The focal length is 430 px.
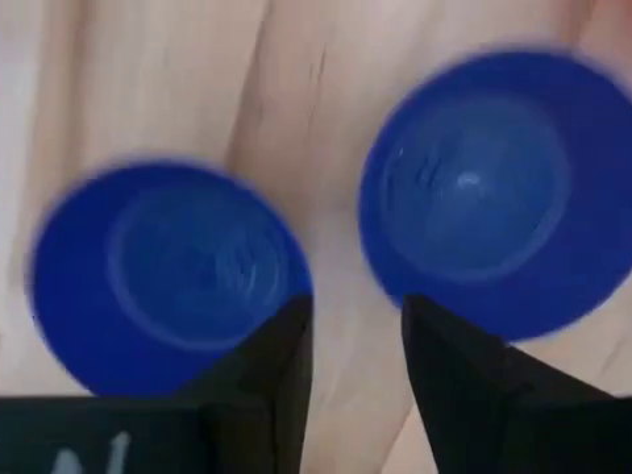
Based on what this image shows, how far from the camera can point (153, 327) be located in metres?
0.22

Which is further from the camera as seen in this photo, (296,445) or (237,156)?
(237,156)

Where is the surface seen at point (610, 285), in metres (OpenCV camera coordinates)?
(0.127, 0.021, 0.180)

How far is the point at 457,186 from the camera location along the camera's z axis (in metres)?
0.20

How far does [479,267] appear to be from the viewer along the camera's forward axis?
0.694ft

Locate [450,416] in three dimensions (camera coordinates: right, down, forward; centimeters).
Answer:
(2.4, 3.2, 7.5)

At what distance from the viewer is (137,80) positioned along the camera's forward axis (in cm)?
19.3

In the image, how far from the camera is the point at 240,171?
0.20 m

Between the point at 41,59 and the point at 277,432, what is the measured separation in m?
0.20

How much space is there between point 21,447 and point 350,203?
0.18m

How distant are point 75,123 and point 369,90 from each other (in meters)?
0.14

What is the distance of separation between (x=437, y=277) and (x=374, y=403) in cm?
8.7

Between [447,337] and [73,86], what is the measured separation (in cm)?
19.7

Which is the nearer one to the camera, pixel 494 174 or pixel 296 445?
pixel 296 445

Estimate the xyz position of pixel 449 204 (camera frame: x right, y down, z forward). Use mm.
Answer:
(65, -16, 207)

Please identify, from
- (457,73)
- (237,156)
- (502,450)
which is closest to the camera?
(502,450)

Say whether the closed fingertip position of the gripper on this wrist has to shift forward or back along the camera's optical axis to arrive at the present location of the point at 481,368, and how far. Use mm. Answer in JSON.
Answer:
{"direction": "back", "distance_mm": 44}

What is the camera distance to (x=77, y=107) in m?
0.20

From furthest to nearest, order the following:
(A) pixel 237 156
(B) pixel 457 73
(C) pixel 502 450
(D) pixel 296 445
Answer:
(A) pixel 237 156 > (B) pixel 457 73 > (D) pixel 296 445 > (C) pixel 502 450

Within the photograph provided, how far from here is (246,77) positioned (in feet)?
0.63

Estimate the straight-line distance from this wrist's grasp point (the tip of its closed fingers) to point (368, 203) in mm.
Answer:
102

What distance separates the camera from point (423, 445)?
25.3 centimetres

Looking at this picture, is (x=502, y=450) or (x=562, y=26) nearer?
(x=502, y=450)

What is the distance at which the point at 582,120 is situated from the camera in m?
0.18

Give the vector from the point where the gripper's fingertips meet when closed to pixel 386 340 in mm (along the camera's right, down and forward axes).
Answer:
(27, 36, 123)

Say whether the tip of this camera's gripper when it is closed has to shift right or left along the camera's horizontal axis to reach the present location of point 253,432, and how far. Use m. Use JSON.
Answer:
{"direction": "left", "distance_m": 0.019}

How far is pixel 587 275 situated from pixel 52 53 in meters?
0.26
